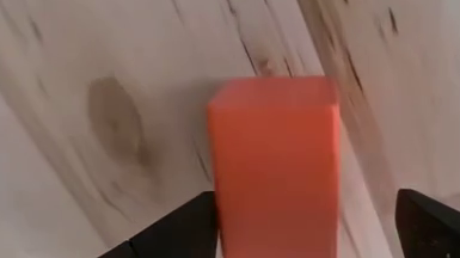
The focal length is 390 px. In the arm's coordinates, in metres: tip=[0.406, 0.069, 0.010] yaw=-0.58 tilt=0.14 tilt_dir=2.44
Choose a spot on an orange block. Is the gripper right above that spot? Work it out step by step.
Orange block: pixel (274, 192)
Spot straight below the gripper: (313, 205)
Gap right in the image ~ -0.008 m
Gap up in the image ~ 0.012 m
Image right, in the arm's axes = (cos(yaw), sin(yaw)) = (cos(-0.58), sin(-0.58)) = (0.836, -0.548)
Image up, in the arm's axes = (-sin(yaw), cos(yaw)) = (0.548, 0.836)
Move = gap right * image right + gap up * image up = -0.008 * (0.836, -0.548) + 0.012 * (0.548, 0.836) = (0.000, 0.014) m
Target = tip + move = (0.406, 0.069) + (0.000, 0.014) = (0.406, 0.083) m
Distance to move = sqrt(0.000**2 + 0.014**2) = 0.014 m
Lined up (within 0.02 m)? 0.014 < 0.02, so yes
